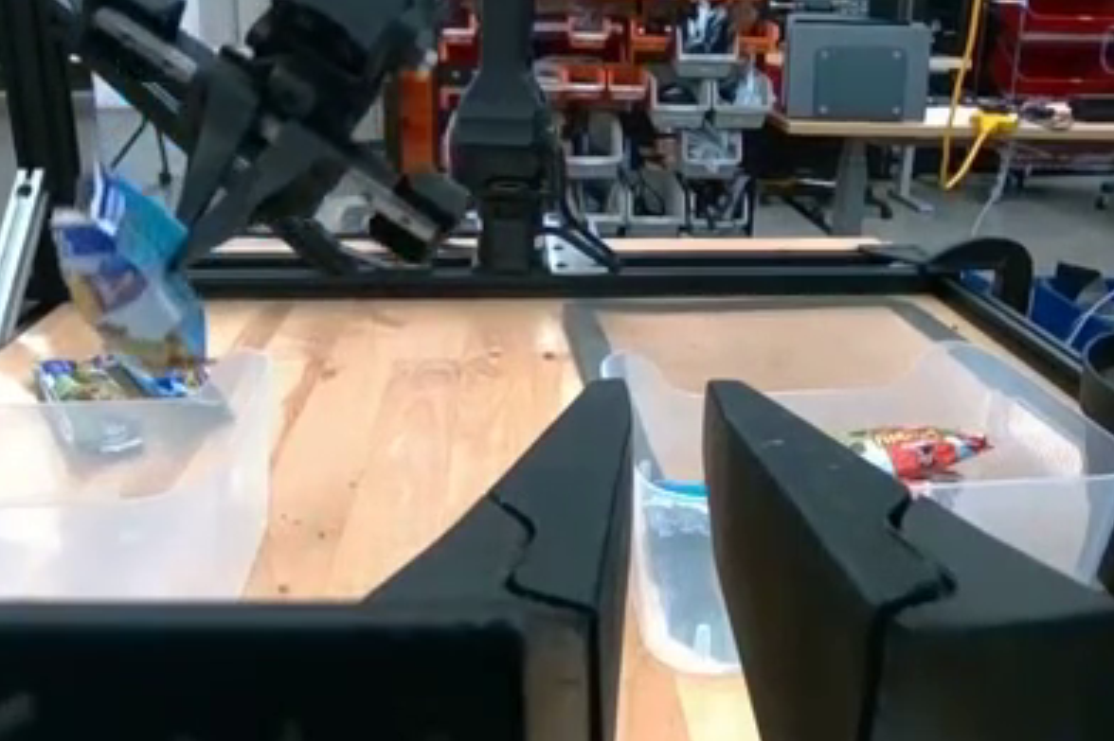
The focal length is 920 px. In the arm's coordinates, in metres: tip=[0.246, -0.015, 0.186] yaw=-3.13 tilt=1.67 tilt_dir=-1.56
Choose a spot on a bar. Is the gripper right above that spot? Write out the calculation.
Bar: pixel (129, 282)
Where the gripper would land: below the image
Error right in the image ≈ -0.182 m
Error up in the image ≈ 0.240 m
Image right, in the arm's axes = (cos(yaw), sin(yaw)) = (cos(-3.13), sin(-3.13)) = (-1.000, -0.012)
Image up, in the arm's axes = (-sin(yaw), cos(yaw)) = (0.012, -1.000)
Move = error right × image right + error up × image up = -0.182 × (-1.000, -0.012) + 0.240 × (0.012, -1.000) = (0.185, -0.238) m
Target = tip + move = (0.246, -0.015) + (0.185, -0.238) = (0.431, -0.253) m
Length of the move = √(0.185² + (-0.238)²) = 0.301 m
Lined up (within 0.02 m)? 0.301 ≥ 0.02, so no
